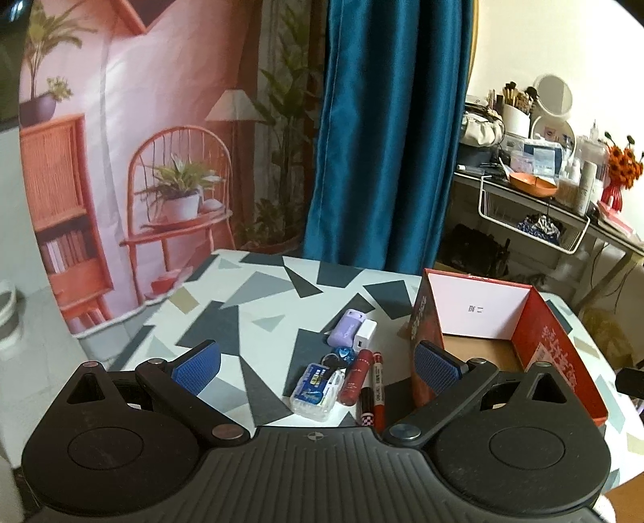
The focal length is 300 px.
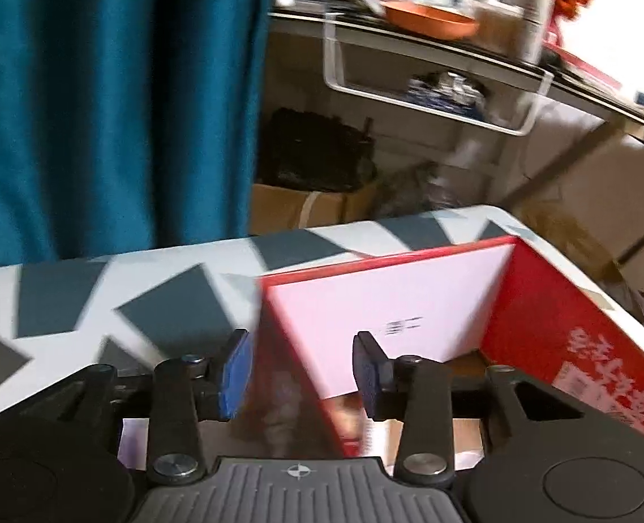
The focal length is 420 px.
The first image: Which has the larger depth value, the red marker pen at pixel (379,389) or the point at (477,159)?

The point at (477,159).

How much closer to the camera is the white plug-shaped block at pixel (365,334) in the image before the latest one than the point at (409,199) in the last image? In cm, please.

61.1 centimeters.

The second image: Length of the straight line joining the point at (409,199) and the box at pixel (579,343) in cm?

83.1 centimeters.

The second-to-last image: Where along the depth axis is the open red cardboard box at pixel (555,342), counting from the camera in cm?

34.2 centimeters.

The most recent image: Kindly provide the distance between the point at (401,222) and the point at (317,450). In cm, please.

43.9 centimeters.

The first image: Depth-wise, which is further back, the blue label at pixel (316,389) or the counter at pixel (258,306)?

The counter.

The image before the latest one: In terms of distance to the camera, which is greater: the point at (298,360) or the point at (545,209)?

The point at (545,209).

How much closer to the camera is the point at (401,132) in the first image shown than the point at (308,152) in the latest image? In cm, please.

35.1 centimeters.

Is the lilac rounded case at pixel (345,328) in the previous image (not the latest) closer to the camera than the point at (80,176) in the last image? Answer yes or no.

No.

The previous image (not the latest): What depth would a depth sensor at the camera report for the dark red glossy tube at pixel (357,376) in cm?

39.9 centimeters.

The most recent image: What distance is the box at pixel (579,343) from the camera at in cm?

27.3 centimeters.

